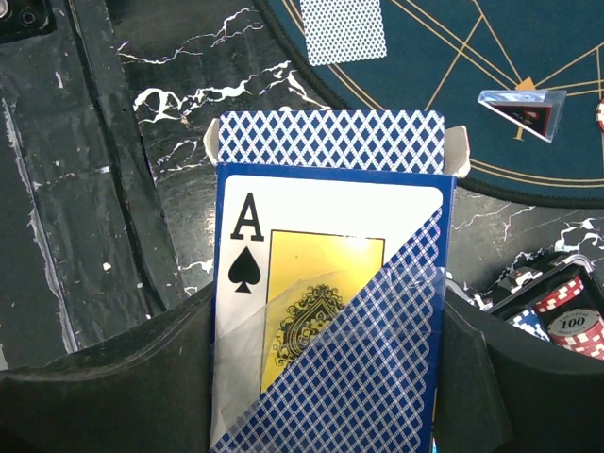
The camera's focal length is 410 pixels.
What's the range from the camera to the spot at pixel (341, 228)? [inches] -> around 4.3 inches
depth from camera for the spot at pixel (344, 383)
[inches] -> around 4.2 inches
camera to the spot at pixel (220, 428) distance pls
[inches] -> around 4.5 inches
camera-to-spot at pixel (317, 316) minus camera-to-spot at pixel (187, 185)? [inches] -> around -8.8 inches
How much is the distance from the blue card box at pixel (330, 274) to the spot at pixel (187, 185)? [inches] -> around 9.8 inches
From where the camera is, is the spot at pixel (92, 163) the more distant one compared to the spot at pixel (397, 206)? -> yes
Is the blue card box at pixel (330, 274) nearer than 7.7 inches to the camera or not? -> yes
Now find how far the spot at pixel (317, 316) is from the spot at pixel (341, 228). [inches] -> around 1.0 inches
